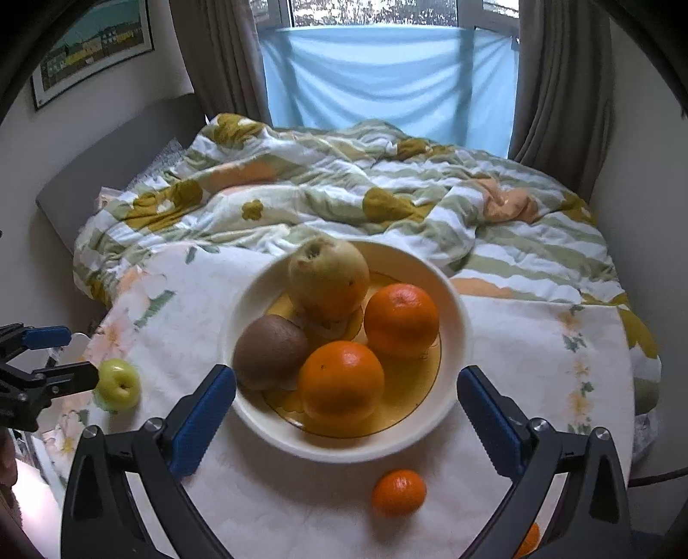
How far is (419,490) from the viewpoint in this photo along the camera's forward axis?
124 mm

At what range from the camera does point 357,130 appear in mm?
986

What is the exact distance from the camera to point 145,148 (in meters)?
0.893

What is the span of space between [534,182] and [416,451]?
1.001 metres

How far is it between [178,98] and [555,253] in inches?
73.14

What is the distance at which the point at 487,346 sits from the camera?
0.211 metres

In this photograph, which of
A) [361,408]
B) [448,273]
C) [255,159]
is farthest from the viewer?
[255,159]

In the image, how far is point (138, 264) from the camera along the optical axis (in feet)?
2.091

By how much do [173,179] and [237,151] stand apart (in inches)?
11.37

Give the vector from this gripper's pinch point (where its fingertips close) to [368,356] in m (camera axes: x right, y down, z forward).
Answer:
(0.014, 0.003, 0.035)

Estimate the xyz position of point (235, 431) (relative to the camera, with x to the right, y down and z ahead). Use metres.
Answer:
(-0.089, 0.113, 0.182)

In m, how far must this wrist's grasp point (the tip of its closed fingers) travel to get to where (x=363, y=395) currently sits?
0.029

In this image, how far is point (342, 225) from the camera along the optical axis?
0.635 meters

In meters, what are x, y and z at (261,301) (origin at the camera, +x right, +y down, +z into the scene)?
(-0.079, 0.007, 0.242)

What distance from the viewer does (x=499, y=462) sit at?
6.3cm

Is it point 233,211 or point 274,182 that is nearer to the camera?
point 233,211

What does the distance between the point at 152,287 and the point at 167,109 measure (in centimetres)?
137.6

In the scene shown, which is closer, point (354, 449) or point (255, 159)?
point (354, 449)

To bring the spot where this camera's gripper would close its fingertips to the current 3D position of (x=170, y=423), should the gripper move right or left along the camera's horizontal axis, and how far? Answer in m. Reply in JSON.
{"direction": "left", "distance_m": 0.057}

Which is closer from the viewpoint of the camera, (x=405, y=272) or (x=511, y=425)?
(x=511, y=425)

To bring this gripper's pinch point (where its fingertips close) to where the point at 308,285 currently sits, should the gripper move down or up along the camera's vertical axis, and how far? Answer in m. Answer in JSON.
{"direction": "up", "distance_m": 0.043}

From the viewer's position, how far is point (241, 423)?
18.7 centimetres

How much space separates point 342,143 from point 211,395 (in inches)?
37.70

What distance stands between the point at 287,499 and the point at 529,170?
1.236 meters

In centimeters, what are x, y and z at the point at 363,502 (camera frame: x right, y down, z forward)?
(1.3, 14.8, 14.4)

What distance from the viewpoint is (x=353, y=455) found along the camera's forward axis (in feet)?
0.455

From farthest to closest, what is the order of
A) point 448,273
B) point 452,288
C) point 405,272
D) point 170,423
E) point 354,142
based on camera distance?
point 354,142 → point 448,273 → point 405,272 → point 452,288 → point 170,423
